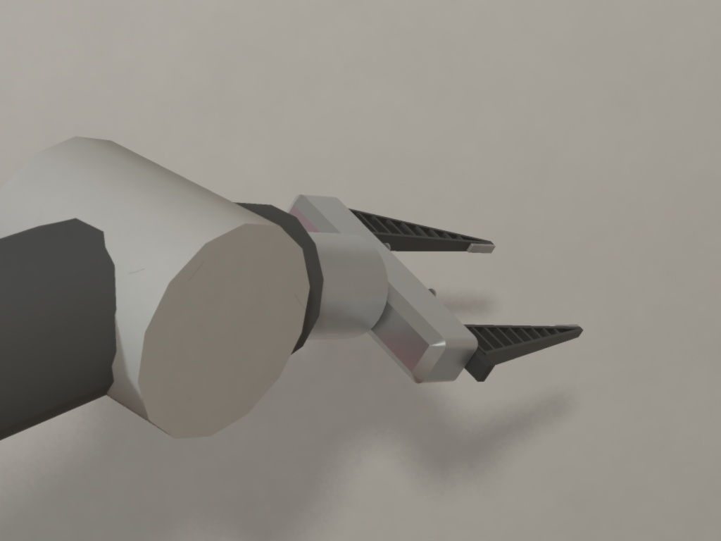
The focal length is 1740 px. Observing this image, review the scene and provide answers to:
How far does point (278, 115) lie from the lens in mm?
1035

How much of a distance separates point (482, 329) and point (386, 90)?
0.848 feet

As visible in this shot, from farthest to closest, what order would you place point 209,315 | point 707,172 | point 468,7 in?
1. point 707,172
2. point 468,7
3. point 209,315

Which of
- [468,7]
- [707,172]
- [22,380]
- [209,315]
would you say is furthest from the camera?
[707,172]

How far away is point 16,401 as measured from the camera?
603 millimetres

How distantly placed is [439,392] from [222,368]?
0.501 m

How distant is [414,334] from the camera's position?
76.3 centimetres

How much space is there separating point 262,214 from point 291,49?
0.319 meters

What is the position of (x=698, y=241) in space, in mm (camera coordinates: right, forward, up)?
(214, 1103, 18)

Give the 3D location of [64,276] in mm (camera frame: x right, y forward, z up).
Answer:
(-105, 621, -2)

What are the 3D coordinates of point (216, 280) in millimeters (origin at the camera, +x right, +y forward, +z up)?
(-53, 639, -3)

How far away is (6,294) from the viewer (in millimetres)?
603

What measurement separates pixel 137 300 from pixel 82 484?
0.570m

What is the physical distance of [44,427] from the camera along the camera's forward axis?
1143 millimetres

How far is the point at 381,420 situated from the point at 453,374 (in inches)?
15.15

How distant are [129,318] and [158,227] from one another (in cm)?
3.6

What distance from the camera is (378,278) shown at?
763 millimetres

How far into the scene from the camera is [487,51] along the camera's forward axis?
1023mm

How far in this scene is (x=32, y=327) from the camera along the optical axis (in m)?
0.604

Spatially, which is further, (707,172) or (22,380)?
(707,172)

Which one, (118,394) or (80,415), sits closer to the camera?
(118,394)

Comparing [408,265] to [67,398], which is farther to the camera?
[408,265]

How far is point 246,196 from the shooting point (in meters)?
1.062
